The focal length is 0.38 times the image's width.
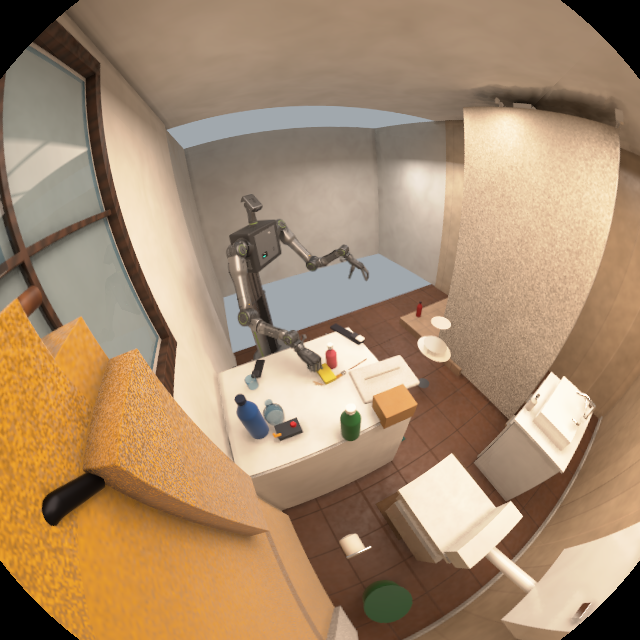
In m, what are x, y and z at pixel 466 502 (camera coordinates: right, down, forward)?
(0.757, 0.943, 0.829)

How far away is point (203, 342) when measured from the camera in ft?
4.517

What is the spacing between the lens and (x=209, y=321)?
5.987 feet

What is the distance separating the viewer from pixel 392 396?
106.7 cm

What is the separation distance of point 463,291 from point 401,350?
101.3 centimetres

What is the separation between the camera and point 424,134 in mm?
2525

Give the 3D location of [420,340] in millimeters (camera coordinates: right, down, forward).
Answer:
(847, 173, 1910)

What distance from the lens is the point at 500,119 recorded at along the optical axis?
0.873 metres

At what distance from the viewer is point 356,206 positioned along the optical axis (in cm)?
410.9

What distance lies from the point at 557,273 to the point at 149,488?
194.0cm

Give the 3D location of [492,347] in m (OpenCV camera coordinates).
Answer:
(1.494, 0.238, 1.711)

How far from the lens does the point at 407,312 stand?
3164 mm

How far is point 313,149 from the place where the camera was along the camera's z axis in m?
3.240

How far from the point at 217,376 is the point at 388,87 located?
8.158ft

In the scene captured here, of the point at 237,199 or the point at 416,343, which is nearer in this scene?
the point at 416,343

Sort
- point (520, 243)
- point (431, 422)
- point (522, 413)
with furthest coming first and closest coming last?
point (431, 422)
point (520, 243)
point (522, 413)

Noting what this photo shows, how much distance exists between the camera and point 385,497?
1402 millimetres

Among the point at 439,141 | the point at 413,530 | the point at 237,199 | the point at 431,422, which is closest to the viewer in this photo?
the point at 413,530

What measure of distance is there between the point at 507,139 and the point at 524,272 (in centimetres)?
93.7

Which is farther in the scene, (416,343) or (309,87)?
(416,343)

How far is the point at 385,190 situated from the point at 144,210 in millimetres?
4150

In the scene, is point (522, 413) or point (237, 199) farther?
point (237, 199)

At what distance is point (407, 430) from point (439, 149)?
3467mm
